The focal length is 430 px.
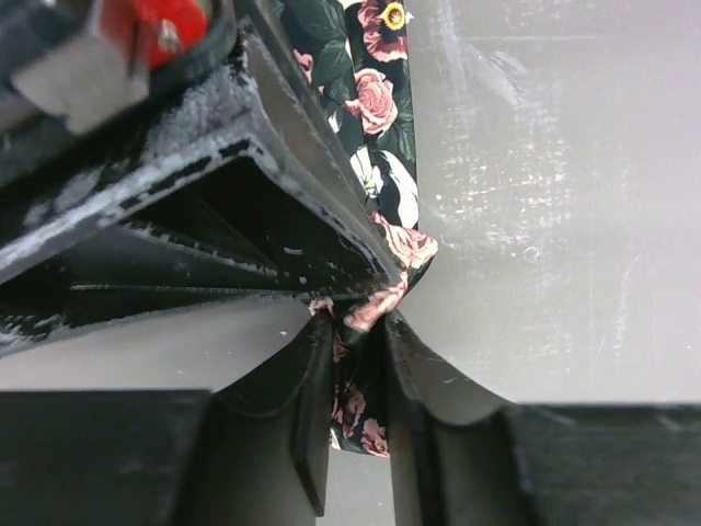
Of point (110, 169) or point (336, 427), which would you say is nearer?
point (110, 169)

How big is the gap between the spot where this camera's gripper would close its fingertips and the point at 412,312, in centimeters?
1.9

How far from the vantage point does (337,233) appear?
0.301 ft

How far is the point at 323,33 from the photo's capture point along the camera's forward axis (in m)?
0.120

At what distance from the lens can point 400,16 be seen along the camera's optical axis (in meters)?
0.121

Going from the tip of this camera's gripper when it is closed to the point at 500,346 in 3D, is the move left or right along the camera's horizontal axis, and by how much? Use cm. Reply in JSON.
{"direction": "right", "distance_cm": 5.0}

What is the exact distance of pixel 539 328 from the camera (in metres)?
0.149

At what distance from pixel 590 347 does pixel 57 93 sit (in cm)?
16.3

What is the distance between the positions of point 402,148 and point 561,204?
0.183ft

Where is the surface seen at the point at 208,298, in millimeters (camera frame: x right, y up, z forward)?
(-33, -8, 95)

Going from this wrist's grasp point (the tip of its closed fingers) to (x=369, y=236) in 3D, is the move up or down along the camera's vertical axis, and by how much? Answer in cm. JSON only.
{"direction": "up", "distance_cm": 2.5}

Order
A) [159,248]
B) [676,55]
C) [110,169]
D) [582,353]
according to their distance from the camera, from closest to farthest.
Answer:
[110,169], [159,248], [676,55], [582,353]

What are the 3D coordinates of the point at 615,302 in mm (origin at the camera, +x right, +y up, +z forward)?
(89, -13, 145)

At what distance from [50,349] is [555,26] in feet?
0.682

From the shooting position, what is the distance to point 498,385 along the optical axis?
0.511 feet

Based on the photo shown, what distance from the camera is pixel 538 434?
3.2cm

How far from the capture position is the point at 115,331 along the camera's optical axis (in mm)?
159

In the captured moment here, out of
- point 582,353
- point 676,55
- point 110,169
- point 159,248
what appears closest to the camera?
point 110,169

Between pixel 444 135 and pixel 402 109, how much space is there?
17 mm

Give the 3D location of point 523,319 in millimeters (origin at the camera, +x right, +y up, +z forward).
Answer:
(58, -19, 149)

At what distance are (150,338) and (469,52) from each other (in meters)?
0.147

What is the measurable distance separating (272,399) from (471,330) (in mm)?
94

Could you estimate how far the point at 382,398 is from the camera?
128 millimetres

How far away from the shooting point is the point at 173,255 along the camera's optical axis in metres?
0.085

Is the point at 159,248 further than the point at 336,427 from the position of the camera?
No

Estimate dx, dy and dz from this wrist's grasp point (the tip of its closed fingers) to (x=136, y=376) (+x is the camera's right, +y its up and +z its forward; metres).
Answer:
(-0.086, -0.024, 0.014)

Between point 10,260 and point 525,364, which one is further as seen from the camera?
point 525,364
